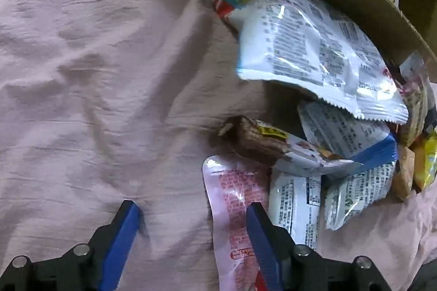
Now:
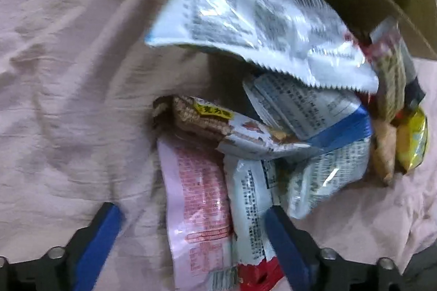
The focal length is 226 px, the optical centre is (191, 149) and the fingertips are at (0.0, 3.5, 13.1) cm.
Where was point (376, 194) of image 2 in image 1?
[392, 210]
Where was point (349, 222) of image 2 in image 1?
[370, 235]
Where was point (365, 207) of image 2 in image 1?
[383, 222]
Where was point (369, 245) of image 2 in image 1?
[386, 257]
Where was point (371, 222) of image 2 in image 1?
[387, 236]
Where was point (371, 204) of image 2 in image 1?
[388, 219]
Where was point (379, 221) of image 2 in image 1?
[394, 234]
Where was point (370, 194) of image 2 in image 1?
[387, 209]
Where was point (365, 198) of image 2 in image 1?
[383, 213]
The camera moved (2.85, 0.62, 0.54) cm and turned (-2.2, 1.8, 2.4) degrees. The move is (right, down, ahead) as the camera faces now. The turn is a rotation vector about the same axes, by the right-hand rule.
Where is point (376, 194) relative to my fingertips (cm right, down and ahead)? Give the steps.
Match in image 1: (392, 210)
Lens distortion: too large to triangulate
Depth by eye ≈ 14.8 cm
Right of the camera ≈ 16.6 cm
Down from the camera ≈ 4.1 cm
Offset = (right, down, depth) - fingertips = (16.6, 4.1, 14.8) - (0.0, 3.5, 13.1) = (16.6, 0.6, 1.7) cm
Would the fingertips close on that exact spot? no
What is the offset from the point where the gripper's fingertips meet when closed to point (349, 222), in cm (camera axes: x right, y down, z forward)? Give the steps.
Match in image 1: (370, 235)
Lens distortion: too large to triangulate
Depth by eye ≈ 13.8 cm
Right of the camera ≈ 12.4 cm
Down from the camera ≈ 5.7 cm
Offset = (right, down, depth) - fingertips = (12.4, 5.7, 13.8) - (0.0, 3.5, 13.1) = (12.4, 2.2, 0.7) cm
Would the fingertips close on that exact spot? no
